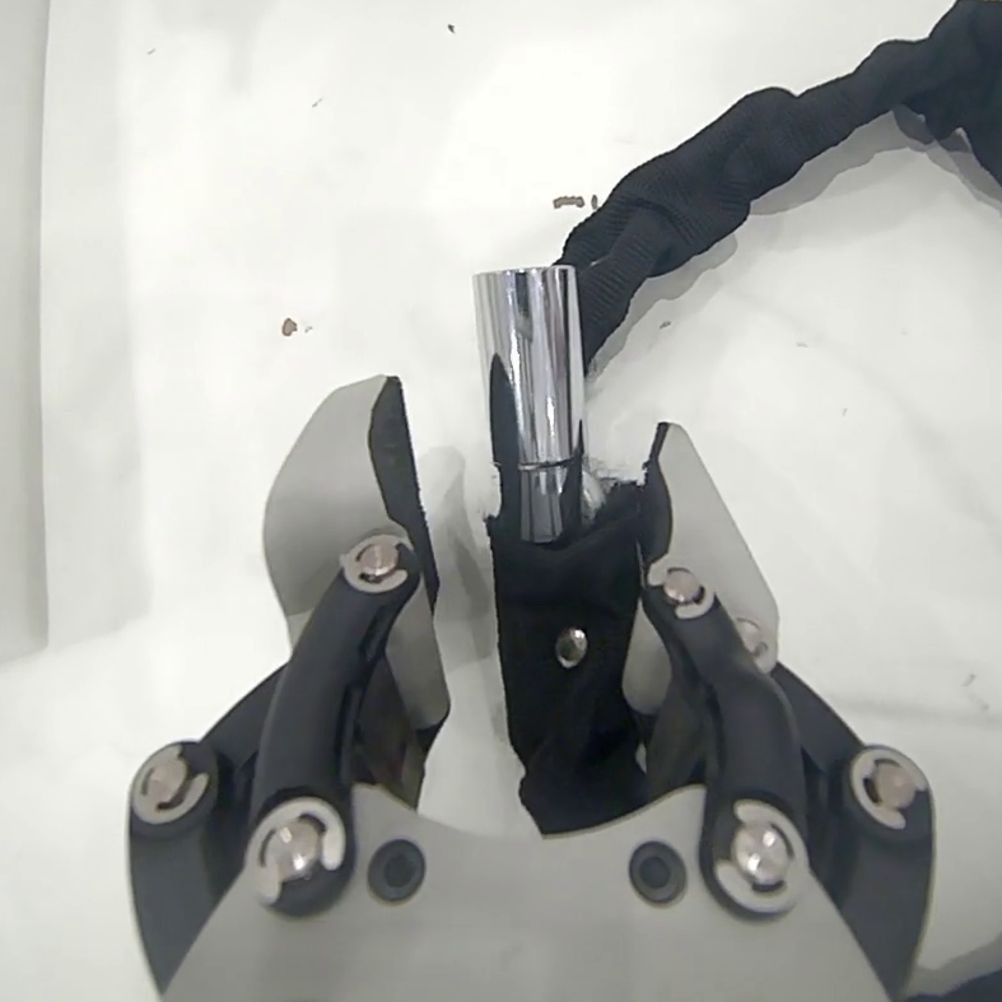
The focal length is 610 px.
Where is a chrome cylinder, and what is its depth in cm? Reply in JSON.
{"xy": [526, 357], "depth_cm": 10.8}
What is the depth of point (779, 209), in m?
0.148
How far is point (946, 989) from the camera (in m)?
0.099
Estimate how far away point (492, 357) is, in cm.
11.0
